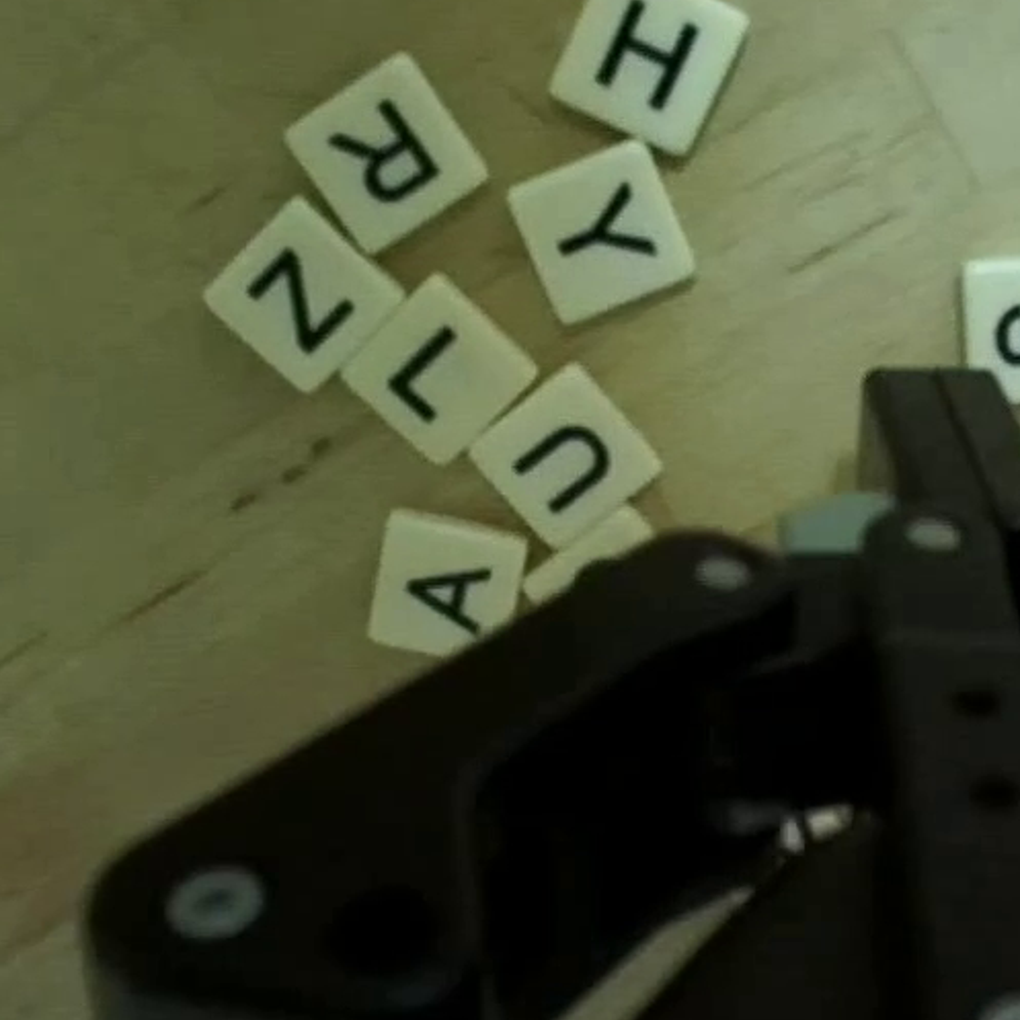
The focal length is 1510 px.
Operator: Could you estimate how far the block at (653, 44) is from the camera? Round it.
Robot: About 0.18 m from the camera.
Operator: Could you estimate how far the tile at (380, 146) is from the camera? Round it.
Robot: About 0.18 m from the camera.
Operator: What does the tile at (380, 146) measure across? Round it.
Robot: It measures about 0.02 m.
